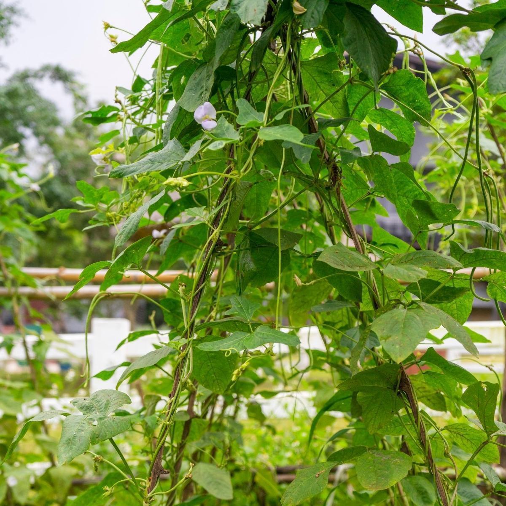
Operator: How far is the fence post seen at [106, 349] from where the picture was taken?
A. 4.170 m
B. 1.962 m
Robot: A
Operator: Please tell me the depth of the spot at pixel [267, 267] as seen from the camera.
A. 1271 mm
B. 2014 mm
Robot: B
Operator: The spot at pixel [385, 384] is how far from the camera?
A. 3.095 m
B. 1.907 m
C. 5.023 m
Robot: B
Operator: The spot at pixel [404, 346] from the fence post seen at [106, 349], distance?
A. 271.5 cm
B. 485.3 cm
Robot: A
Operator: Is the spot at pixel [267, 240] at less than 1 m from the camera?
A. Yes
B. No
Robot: B
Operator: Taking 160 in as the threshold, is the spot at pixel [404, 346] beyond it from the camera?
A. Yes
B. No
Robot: B
